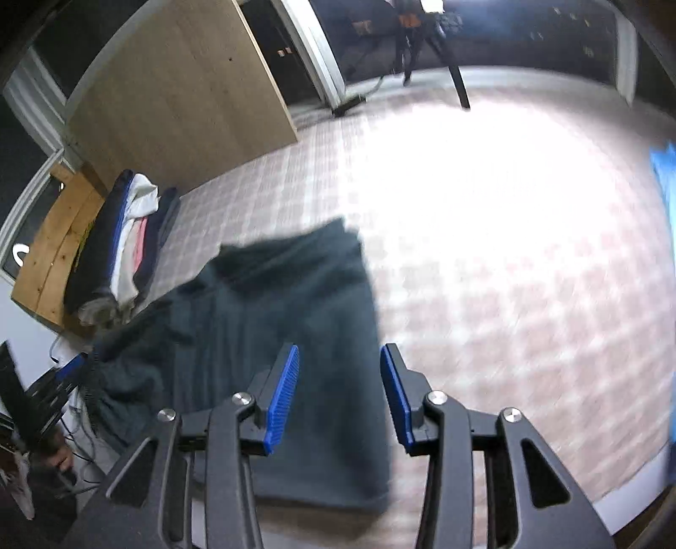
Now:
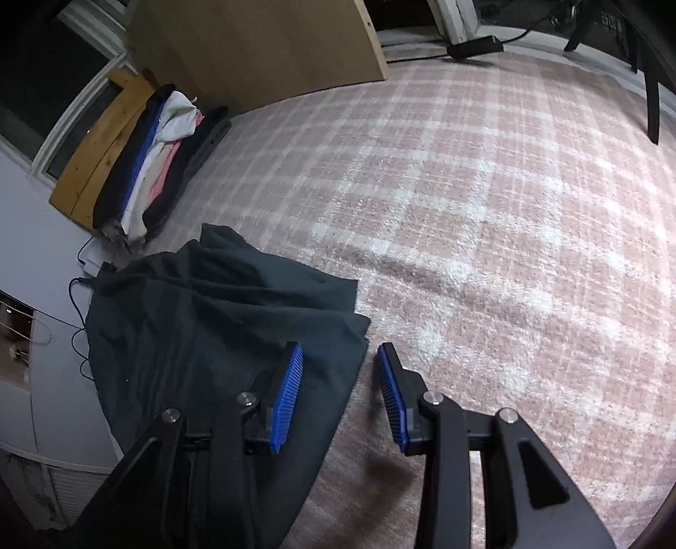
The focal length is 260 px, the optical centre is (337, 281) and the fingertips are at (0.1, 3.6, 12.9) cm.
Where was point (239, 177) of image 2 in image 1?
[218, 228]
